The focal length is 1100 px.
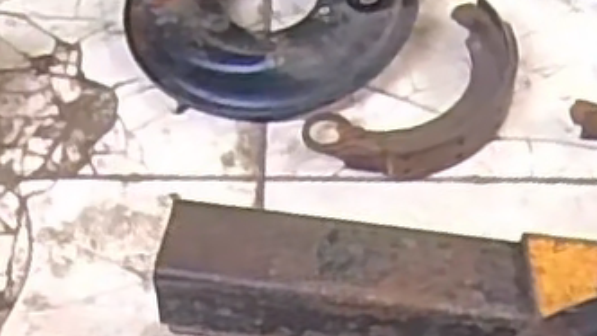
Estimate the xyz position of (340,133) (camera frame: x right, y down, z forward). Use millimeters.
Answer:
(36, -29, 925)

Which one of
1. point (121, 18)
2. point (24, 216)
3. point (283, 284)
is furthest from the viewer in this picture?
point (121, 18)

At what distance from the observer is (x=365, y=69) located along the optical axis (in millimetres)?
978

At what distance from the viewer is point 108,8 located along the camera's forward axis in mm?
1035

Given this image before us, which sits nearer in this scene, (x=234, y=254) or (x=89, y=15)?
(x=234, y=254)

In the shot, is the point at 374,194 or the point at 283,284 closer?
the point at 283,284

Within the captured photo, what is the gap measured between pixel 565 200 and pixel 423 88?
162 mm

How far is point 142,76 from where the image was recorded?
988 millimetres

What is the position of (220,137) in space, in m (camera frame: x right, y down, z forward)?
(-0.068, -0.027, 0.954)

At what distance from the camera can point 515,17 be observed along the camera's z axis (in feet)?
3.41

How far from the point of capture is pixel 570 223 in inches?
35.14

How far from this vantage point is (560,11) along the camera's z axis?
1.05 metres

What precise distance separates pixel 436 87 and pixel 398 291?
350 millimetres

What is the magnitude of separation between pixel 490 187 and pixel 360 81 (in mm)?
153

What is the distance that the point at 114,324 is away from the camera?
0.84 m

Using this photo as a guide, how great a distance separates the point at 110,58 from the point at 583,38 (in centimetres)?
44.2

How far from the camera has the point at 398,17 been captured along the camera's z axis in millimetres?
987

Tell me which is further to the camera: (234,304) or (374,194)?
(374,194)

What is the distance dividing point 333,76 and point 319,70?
0.01 metres

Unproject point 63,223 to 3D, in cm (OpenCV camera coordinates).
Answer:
(-19.1, 4.5, 89.7)

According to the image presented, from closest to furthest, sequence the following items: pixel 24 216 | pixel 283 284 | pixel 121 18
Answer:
pixel 283 284, pixel 24 216, pixel 121 18

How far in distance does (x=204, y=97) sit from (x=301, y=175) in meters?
0.12

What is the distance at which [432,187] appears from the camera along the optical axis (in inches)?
35.73
